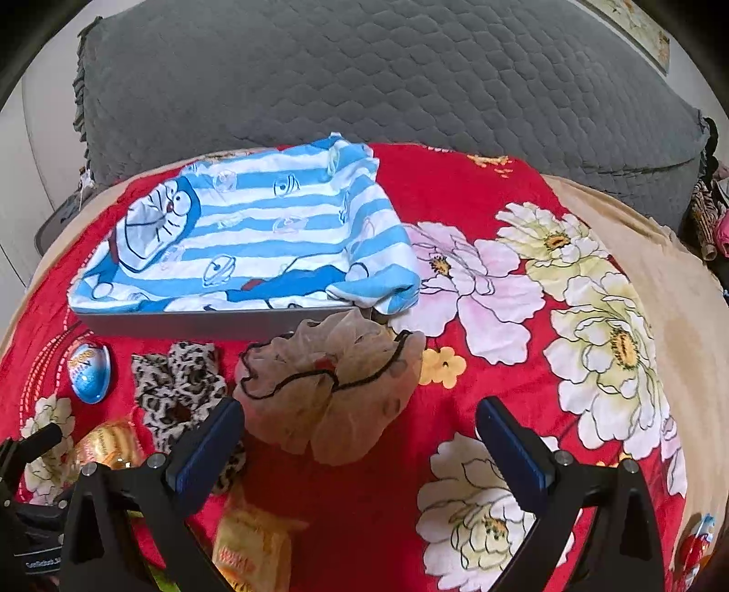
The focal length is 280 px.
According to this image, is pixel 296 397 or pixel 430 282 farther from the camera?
pixel 430 282

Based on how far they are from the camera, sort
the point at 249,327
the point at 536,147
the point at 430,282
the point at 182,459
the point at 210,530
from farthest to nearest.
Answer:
the point at 536,147
the point at 430,282
the point at 249,327
the point at 210,530
the point at 182,459

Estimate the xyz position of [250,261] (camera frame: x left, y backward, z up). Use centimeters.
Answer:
(10.5, -24.4, 5.3)

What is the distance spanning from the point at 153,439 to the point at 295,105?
588 millimetres

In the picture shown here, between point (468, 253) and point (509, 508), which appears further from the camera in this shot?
point (468, 253)

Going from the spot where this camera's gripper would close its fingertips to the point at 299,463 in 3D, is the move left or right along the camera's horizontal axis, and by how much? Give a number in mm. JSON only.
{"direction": "left", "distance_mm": 35}

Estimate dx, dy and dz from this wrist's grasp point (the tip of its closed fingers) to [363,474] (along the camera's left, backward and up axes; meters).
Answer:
(0.000, -0.006, -0.048)

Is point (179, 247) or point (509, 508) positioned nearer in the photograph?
point (509, 508)

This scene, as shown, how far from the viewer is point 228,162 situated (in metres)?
0.305

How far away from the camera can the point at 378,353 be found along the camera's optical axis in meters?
0.122

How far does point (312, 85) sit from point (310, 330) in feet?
1.751

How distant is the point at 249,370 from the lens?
0.148m

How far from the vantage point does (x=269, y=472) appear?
0.419 feet

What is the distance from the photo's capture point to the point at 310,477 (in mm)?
131

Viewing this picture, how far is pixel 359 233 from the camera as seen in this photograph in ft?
0.688

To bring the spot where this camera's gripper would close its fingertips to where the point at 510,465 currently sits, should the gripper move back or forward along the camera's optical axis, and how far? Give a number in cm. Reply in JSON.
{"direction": "back", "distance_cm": 5.4}

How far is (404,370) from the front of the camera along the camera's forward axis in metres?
0.113

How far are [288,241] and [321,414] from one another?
0.625 feet

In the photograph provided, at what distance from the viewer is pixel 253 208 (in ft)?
0.987

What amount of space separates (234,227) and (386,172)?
21.0 cm

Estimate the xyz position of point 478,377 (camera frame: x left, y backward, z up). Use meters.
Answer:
(-0.073, -0.162, -0.037)

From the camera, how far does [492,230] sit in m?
0.261

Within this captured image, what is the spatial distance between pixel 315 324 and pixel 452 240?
16.5cm

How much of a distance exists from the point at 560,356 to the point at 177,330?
0.958 ft

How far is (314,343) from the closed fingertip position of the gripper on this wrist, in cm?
3.6

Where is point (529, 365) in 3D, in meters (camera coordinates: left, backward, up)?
(-0.115, -0.166, -0.032)

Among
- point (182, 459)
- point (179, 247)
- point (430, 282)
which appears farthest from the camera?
point (179, 247)
